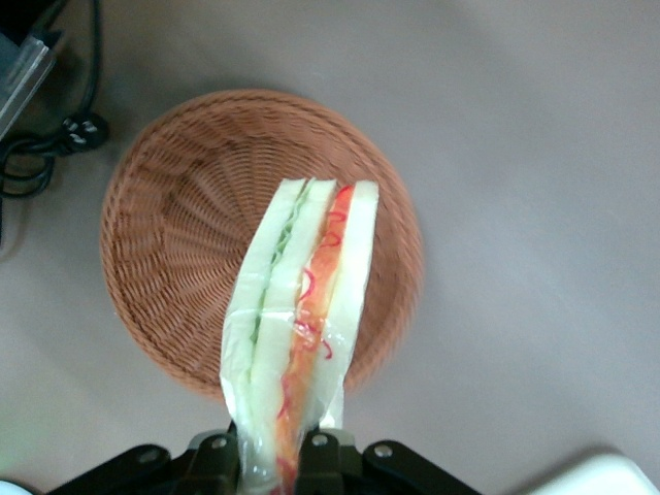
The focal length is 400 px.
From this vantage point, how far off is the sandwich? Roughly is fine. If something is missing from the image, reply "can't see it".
Roughly 138 mm from the viewpoint.
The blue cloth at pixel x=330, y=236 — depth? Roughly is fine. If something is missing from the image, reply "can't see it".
can't see it
